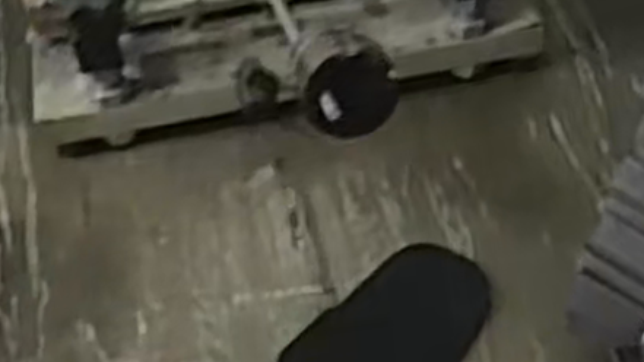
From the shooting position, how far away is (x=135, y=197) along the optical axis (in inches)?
30.92

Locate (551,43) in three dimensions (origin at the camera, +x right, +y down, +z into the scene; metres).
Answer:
(0.169, -0.102, 0.850)

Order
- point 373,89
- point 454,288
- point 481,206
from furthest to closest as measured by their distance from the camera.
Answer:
point 481,206, point 454,288, point 373,89

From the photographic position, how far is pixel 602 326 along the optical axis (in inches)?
24.94

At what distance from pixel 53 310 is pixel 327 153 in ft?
0.70

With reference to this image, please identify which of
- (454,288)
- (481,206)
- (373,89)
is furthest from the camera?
(481,206)

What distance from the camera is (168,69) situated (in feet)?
2.61

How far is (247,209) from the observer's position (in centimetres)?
77.0

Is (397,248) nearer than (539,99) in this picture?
Yes

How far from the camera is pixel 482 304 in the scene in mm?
692

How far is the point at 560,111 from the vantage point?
813 millimetres

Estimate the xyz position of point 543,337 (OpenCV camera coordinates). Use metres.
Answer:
(0.130, 0.092, 0.692)

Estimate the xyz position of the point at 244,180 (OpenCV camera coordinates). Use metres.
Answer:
(-0.053, -0.001, 0.788)

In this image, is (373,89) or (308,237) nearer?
(373,89)

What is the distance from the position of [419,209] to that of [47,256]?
248mm

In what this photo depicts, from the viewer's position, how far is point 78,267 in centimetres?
74.8

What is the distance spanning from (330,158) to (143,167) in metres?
0.13

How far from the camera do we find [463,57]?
80.3 cm

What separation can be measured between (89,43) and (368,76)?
0.21 metres

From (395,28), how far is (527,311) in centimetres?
22.9

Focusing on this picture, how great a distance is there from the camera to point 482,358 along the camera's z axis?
68.9 centimetres

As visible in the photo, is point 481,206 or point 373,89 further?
point 481,206

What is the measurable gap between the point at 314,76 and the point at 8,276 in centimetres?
26.5
